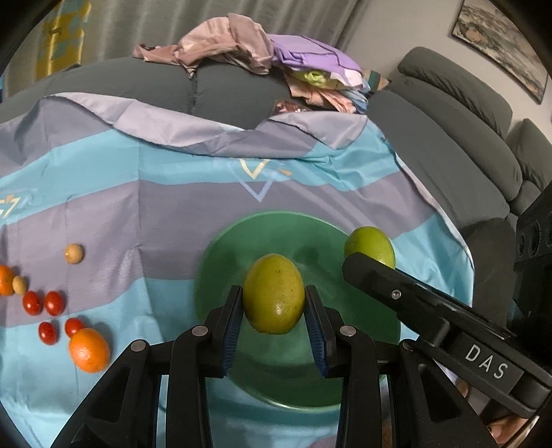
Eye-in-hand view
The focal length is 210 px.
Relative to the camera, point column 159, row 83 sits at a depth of 34.5 cm.
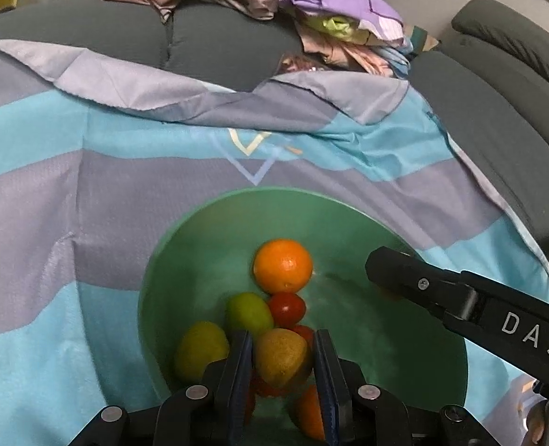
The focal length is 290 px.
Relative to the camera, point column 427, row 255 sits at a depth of 36.9 cm.
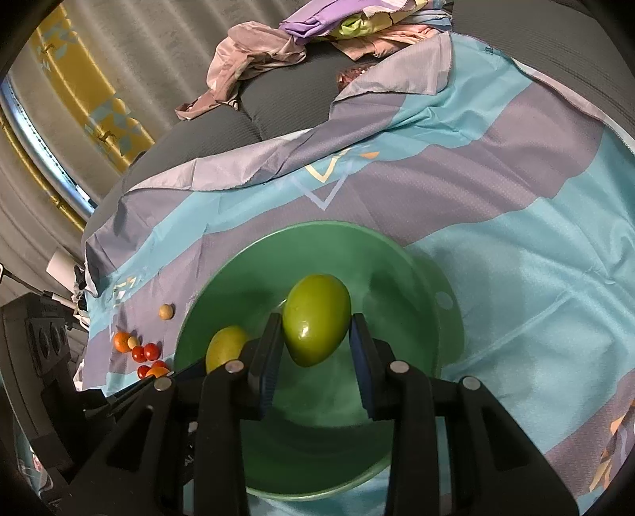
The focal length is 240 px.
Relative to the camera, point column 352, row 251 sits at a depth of 19.6 cm.
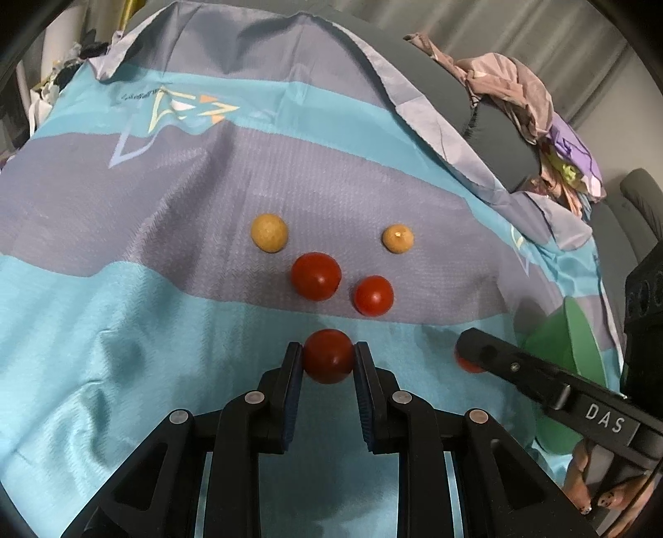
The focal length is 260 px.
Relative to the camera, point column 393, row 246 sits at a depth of 21.2 cm.
